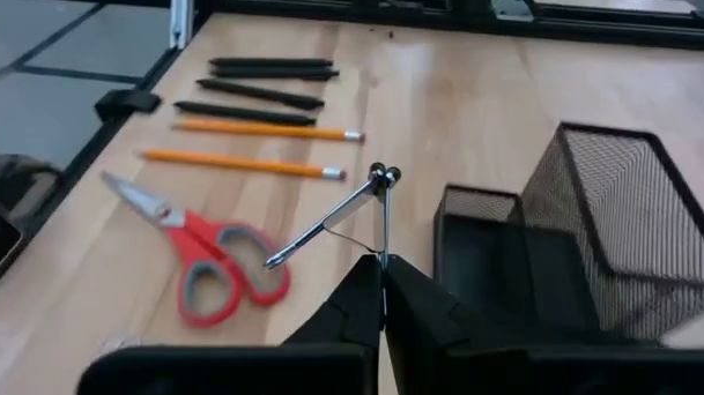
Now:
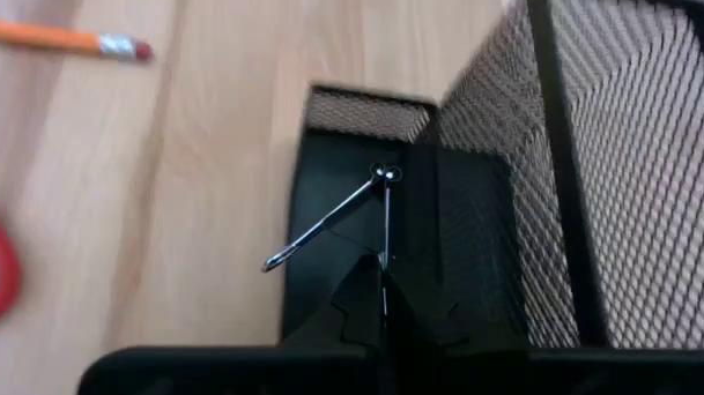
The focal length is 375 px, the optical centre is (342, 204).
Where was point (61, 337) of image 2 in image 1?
[307, 315]
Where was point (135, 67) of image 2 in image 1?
[338, 183]
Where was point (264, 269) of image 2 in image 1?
hidden
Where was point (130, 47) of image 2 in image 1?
[337, 173]
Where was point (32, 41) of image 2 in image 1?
[290, 170]
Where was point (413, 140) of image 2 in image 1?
[505, 220]
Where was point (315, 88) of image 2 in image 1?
[447, 186]
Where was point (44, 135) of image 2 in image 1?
[295, 214]
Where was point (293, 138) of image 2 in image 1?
[428, 220]
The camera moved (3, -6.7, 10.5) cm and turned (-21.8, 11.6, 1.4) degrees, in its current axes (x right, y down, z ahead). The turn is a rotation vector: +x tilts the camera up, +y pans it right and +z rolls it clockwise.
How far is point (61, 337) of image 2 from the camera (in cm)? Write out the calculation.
Match in image 1: (307, 315)
Lens distortion: small
With the camera's turn undone = (307, 315) rotated by (21.8, -11.6, -1.4) degrees = (231, 172)
Disparity in x = 231 − 61 = 170 px
Pixels from centre = 231 − 342 = -111 px
Depth = (focal length × move right − pixels from centre × move ahead) / disparity = (375 × 3 − (-111) × 10.5) / 170 = (1125 − (-1165.5)) / 170 = 2290.5 / 170 = 13.5 cm
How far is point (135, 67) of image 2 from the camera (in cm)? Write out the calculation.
Match in image 1: (338, 183)
Lens distortion: small
With the camera's turn undone = (338, 183) rotated by (21.8, -11.6, -1.4) degrees = (253, 27)
Disparity in x = 253 − 135 = 118 px
Pixels from centre = 253 − 342 = -89 px
Depth = (focal length × move right − pixels from centre × move ahead) / disparity = (375 × 3 − (-89) × 10.5) / 118 = (1125 − (-934.5)) / 118 = 2059.5 / 118 = 17.5 cm
